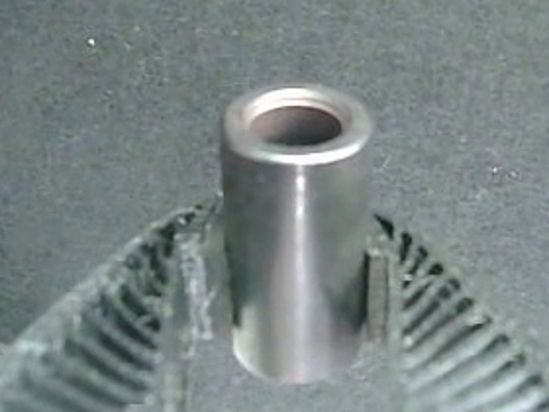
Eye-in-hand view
gripper aperture needed for the upright sleeve? Roughly is fine. Answer: 2 centimetres
How long is the upright sleeve in reality? Roughly is fine. Answer: 4 centimetres
the depth at the upright sleeve? Roughly is fine. Answer: 11 centimetres
